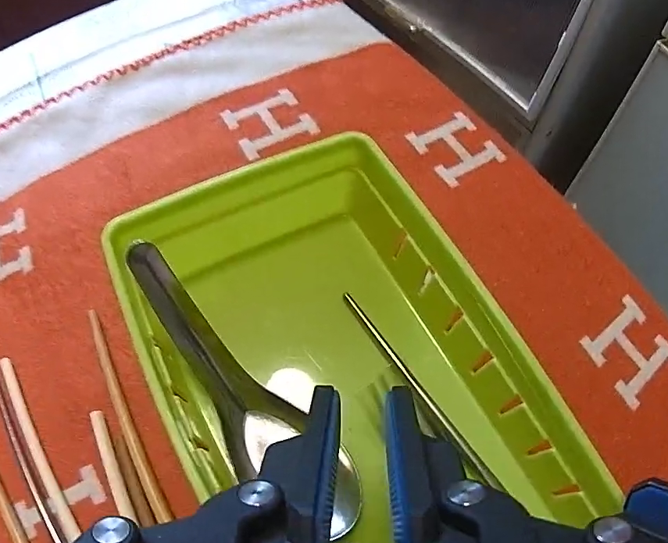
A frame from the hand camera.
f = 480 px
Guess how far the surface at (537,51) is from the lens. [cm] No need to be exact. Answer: It's roughly 56 cm from the lens.
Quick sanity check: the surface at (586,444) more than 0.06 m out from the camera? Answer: Yes
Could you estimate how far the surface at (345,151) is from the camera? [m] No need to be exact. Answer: Depth: 0.21 m.
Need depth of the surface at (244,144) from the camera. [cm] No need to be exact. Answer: Depth: 26 cm.
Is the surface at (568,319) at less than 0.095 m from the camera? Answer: No
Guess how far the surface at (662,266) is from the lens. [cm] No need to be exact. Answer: 54 cm from the camera.
